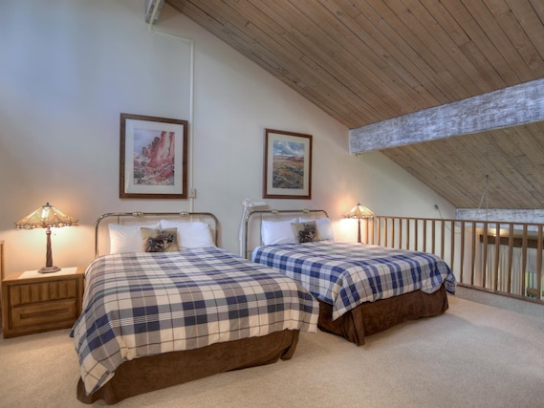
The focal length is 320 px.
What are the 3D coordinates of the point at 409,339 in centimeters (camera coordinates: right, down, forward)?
(125, 123, 292)

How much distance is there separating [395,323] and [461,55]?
2.72 m

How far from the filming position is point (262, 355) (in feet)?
7.84

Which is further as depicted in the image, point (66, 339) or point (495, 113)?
point (495, 113)

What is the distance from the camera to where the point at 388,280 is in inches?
120

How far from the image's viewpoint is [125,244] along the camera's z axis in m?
3.49

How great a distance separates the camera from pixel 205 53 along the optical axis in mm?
4286

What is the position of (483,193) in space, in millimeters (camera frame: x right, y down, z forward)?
(3858, -192, 5869)

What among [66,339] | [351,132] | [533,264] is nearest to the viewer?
[66,339]

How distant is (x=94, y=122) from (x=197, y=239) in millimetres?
1726

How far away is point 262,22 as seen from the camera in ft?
12.3

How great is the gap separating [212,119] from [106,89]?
1.26 m

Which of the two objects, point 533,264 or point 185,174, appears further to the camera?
point 533,264

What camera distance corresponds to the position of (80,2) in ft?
11.7

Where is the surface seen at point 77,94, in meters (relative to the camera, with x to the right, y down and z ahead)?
(-2.11, -1.20, 3.56)

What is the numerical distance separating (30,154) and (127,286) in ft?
7.13

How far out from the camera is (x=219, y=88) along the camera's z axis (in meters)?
4.38

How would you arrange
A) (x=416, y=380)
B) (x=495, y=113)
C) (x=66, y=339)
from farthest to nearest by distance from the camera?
(x=495, y=113), (x=66, y=339), (x=416, y=380)

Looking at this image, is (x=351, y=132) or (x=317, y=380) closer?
(x=317, y=380)

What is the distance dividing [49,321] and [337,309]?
104 inches

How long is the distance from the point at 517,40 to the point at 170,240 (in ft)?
12.6

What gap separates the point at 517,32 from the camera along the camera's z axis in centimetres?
278

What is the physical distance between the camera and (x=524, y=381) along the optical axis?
7.21 ft
